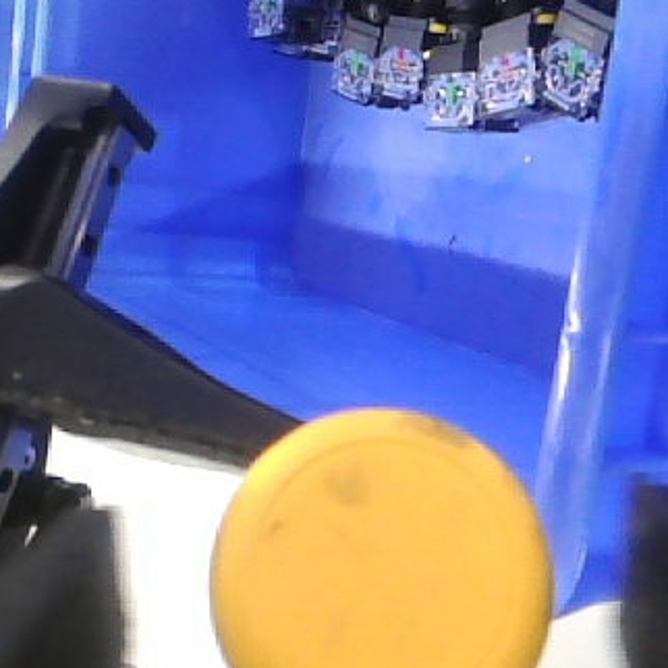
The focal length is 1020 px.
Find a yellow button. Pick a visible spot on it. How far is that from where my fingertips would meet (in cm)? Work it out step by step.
Where the fingertips would meet: at (376, 573), depth: about 11.7 cm
Yellow button: at (382, 575), depth: about 11.1 cm
Ahead = object depth - fingertip depth = 11.1 - 11.7 = -0.6 cm
Right of the fingertips: about 0.1 cm
Down from the fingertips: about -0.1 cm
Straight-line distance = sqrt(ahead^2 + right^2 + down^2) = sqrt((-0.6)^2 + 0.1^2 + (-0.1)^2) = 0.6 cm
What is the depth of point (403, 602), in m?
0.110
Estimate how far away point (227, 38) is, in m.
0.580
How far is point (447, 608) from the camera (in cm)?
10.9
